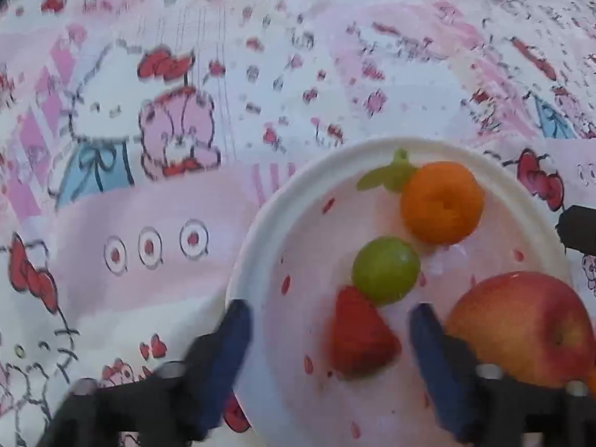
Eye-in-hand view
true width of the red strawberry at x=363, y=344	3 centimeters.
line length the red strawberry at x=363, y=344 to the cartoon-print cloth at x=182, y=55	20 centimeters.
the cartoon-print cloth at x=182, y=55 vs the red strawberry at x=363, y=344 closest	The red strawberry.
